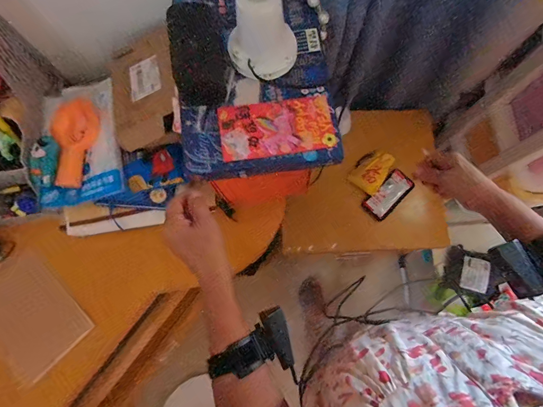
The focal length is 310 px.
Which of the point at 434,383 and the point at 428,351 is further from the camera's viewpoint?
the point at 428,351

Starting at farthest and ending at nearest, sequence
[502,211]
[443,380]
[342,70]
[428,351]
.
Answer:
[342,70] → [502,211] → [428,351] → [443,380]

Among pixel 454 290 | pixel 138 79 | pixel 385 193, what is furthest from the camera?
pixel 454 290

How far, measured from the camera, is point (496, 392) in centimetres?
18.9

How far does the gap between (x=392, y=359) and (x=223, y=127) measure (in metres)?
0.364

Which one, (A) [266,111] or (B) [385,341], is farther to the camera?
(A) [266,111]

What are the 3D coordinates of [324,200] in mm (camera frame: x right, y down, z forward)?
(182, -9, 1023)

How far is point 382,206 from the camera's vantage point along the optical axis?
2.583 ft

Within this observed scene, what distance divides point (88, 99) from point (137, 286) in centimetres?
36.2

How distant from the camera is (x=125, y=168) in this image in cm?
56.3

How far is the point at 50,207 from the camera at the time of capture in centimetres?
58.9

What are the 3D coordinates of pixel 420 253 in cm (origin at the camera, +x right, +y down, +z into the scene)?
(49.4, 16.4, 96.4)

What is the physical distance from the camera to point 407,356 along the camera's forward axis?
0.257 metres

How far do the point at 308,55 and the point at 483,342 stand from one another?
450 millimetres

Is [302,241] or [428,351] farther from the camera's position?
[302,241]

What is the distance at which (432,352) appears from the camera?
25.5 centimetres

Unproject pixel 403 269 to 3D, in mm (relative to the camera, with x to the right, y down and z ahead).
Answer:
(451, 225, 998)

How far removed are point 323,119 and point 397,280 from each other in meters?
0.741

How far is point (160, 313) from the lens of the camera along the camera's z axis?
2.192 feet

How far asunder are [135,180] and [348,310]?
2.505ft

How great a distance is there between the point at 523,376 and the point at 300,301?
75.9 centimetres

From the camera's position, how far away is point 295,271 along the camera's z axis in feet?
3.157

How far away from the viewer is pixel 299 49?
1.626ft
